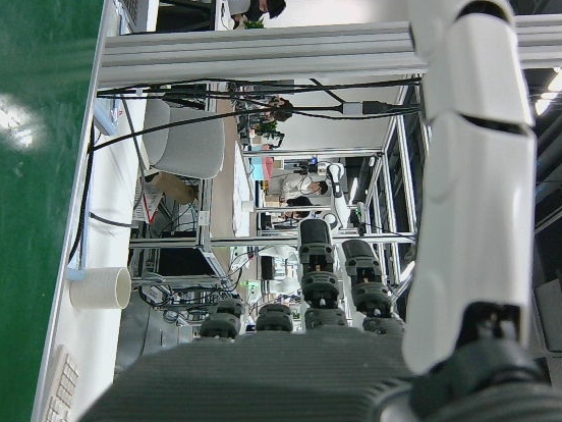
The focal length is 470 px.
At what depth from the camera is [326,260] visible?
0.753 ft

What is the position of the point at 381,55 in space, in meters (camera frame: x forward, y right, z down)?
(0.574, 0.122, -0.190)

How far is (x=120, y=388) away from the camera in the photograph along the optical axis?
105 mm

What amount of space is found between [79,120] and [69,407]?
71.8 centimetres

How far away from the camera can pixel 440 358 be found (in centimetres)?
9.7

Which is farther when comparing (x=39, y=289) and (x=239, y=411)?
(x=39, y=289)

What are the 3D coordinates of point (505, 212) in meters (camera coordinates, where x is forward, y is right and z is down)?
(0.093, 0.044, 0.000)

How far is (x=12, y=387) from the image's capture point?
280mm

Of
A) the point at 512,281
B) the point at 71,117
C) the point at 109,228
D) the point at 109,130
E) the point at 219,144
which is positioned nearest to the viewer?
the point at 512,281

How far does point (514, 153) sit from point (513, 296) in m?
0.03

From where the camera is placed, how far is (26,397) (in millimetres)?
296

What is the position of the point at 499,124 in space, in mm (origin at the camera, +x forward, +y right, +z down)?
(97, 45, -18)

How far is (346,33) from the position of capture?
0.58m

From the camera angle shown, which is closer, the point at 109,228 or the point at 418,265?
the point at 418,265

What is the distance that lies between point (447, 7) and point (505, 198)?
5.0 centimetres

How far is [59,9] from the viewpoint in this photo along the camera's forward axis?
0.33m

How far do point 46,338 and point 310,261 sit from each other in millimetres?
206

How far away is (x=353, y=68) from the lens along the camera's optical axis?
581mm

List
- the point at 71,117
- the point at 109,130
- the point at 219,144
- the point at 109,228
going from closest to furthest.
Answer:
the point at 71,117
the point at 109,130
the point at 109,228
the point at 219,144

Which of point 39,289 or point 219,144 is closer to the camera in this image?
point 39,289

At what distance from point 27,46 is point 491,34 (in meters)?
0.28

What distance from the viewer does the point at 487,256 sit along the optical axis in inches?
3.65
